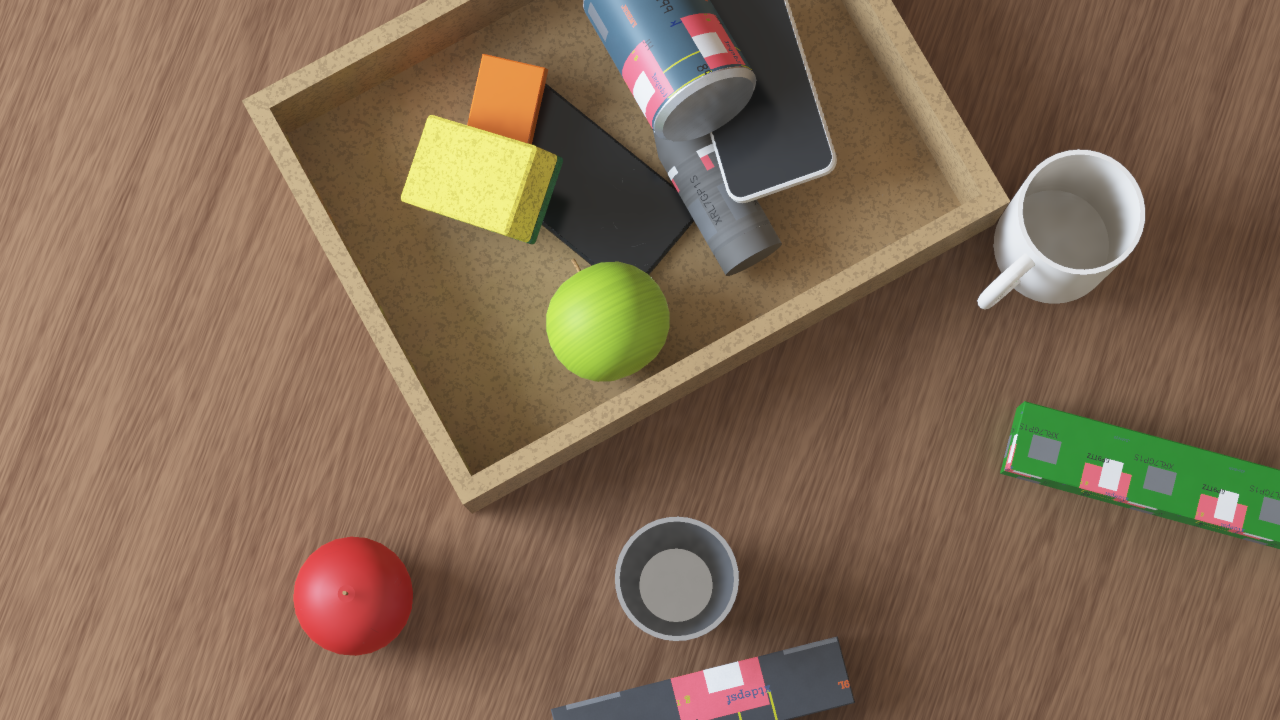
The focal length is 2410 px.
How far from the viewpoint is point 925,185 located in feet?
5.31

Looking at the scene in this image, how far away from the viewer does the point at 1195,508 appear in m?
1.55

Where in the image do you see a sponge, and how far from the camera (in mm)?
[482, 179], 1537 mm

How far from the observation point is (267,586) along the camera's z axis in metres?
1.59

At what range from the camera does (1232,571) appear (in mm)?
1583

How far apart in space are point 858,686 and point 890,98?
0.40 m

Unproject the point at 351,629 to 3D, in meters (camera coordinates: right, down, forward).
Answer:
(-0.182, 0.170, 1.519)

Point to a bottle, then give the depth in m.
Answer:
[713, 206], 1.575 m

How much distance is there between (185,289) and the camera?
1.62m

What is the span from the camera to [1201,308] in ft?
5.28

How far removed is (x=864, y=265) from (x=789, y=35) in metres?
0.17

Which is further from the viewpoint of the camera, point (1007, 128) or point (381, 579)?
point (1007, 128)

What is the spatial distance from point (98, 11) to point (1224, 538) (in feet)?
2.75

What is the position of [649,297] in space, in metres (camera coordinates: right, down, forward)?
(0.006, -0.040, 1.541)

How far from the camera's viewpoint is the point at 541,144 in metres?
1.62

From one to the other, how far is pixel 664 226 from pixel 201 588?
38.9 cm

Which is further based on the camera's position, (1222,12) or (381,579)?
(1222,12)

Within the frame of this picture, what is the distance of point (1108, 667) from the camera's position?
1575 mm
